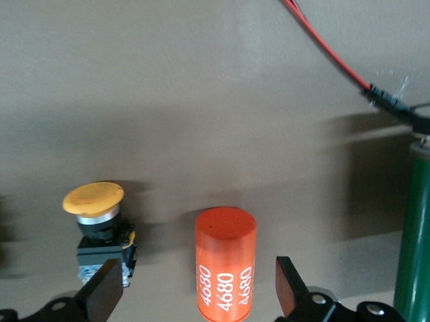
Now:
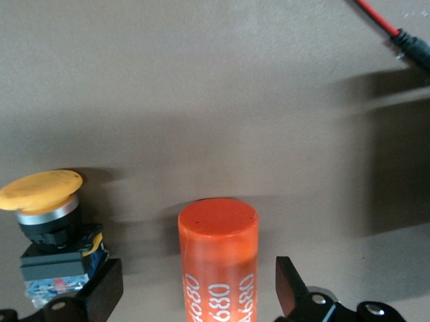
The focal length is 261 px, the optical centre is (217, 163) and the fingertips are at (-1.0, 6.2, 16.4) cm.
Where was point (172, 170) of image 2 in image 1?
[190, 184]
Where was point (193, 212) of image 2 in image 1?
[208, 219]
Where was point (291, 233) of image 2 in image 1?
[283, 236]
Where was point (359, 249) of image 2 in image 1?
[337, 251]
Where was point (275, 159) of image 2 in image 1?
[271, 178]
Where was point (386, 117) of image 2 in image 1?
[361, 149]
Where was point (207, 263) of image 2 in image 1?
[217, 257]
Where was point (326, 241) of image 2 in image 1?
[310, 244]
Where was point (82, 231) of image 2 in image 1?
[119, 229]
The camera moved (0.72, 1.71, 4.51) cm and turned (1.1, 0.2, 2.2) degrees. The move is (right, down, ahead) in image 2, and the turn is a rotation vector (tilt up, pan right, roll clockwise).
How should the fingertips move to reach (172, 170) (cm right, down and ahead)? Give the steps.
Match in image 1: (190, 184)
Lens distortion: small
Without the rotation = (190, 184) rotated by (-1.1, -0.2, -2.2) degrees = (190, 190)
Parallax in y = 190 - 170 = 20 px
Pixels from centre = 190 - 163 = 27 px
Depth = (focal length * move down - pixels from centre * move ahead) / parallax = (261 * 1.71 - 27 * 4.51) / 20 = (446.31 - 121.77) / 20 = 324.54 / 20 = 16.2 cm
Right of the camera = (x - centre x) * depth / focal length = (172 - 217) * 16.2 / 261 = -2.8 cm
Down from the camera = (y - centre y) * depth / focal length = (170 - 163) * 16.2 / 261 = 0.4 cm
Offset = (right, down, depth) - fingertips = (-2.8, 0.4, 16.2) - (-1.0, 6.2, 16.4) = (-1.8, -5.8, -0.2) cm
Between the fingers? no
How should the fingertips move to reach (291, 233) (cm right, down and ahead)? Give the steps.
Match in image 1: (283, 236)
Lens distortion: small
Without the rotation = (283, 236) rotated by (-1.1, -0.2, -2.2) degrees = (285, 239)
Parallax in x = 285 - 291 = -6 px, too small to triangulate
Depth by eye ≈ 18.6 cm
Right of the camera = (x - centre x) * depth / focal length = (291 - 217) * 18.6 / 261 = 5.3 cm
Down from the camera = (y - centre y) * depth / focal length = (233 - 163) * 18.6 / 261 = 5.0 cm
Offset = (right, down, depth) - fingertips = (5.3, 5.0, 18.6) - (-1.0, 6.2, 16.4) = (6.3, -1.2, 2.2) cm
Between the fingers? no
